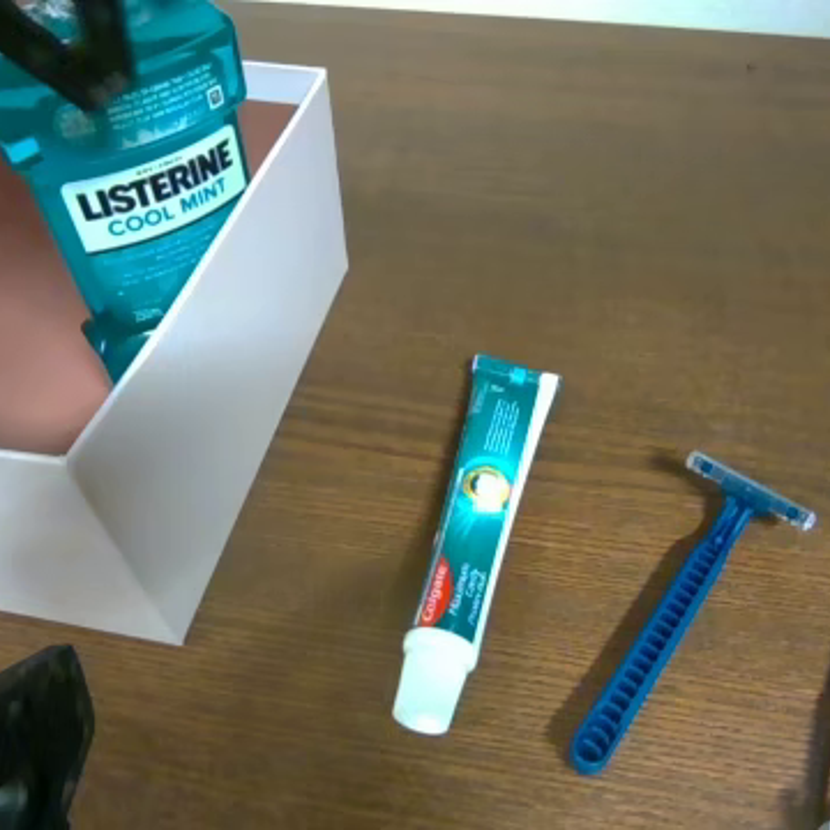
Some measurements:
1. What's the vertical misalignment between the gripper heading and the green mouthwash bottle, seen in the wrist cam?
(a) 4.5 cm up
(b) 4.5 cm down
a
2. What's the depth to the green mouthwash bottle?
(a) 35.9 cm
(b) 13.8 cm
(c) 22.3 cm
c
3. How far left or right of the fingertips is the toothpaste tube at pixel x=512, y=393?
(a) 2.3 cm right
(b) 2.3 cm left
a
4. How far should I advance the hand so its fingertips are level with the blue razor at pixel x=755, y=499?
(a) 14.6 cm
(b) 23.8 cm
a
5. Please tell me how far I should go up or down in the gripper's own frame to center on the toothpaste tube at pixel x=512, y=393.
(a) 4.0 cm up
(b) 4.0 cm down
b
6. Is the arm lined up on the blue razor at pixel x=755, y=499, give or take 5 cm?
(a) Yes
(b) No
b
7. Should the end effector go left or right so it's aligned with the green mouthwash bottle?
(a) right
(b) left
b
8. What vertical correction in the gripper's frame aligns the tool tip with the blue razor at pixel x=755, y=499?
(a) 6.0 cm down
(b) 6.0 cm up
a
